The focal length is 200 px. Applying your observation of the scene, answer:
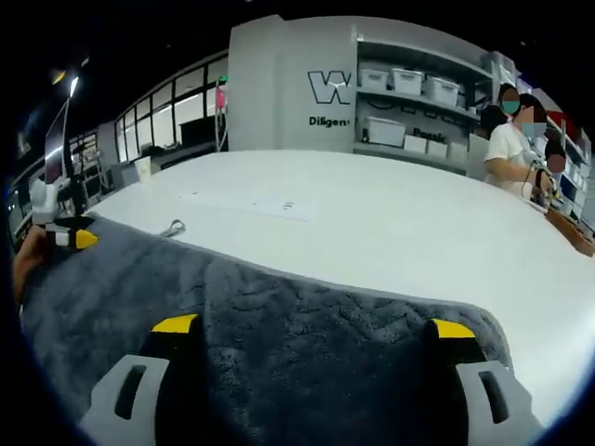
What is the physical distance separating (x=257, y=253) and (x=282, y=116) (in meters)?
2.56

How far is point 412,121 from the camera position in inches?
73.24

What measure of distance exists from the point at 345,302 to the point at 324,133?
248.9 centimetres

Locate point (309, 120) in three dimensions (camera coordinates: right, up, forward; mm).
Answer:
(24, 1408, 2201)

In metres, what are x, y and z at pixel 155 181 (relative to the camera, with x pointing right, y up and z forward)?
(-0.503, 0.166, 0.494)

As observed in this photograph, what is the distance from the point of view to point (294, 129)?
2.29 meters

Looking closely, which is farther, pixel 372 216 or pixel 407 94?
pixel 407 94

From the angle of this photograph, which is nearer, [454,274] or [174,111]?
[454,274]

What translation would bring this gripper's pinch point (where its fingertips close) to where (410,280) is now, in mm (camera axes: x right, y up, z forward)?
(78, 13, 23)

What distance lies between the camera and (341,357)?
0.07 meters

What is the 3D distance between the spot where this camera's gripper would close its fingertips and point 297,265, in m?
0.05

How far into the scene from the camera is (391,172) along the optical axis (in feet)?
1.67

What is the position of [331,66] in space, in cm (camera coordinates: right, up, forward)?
(29.7, 203.8, 177.1)

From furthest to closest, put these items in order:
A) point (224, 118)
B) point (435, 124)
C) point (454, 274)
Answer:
point (224, 118), point (435, 124), point (454, 274)

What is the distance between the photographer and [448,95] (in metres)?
1.14

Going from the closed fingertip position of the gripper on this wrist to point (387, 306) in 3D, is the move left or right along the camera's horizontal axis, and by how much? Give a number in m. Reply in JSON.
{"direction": "right", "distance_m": 0.041}

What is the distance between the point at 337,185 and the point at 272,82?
7.829 ft

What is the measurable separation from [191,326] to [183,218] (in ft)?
0.75

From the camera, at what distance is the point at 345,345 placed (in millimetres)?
91

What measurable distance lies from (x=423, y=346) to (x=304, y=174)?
0.42 m

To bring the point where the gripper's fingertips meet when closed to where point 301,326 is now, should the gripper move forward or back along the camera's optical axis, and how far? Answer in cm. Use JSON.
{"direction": "back", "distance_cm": 2.4}

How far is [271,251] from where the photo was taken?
0.618ft

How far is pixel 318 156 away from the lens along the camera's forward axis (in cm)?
66.8

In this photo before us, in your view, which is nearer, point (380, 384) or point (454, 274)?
point (380, 384)

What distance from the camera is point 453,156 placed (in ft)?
5.26

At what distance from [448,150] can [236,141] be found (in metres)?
2.65

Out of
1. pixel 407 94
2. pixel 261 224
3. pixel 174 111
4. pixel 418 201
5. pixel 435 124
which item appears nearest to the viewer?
pixel 261 224
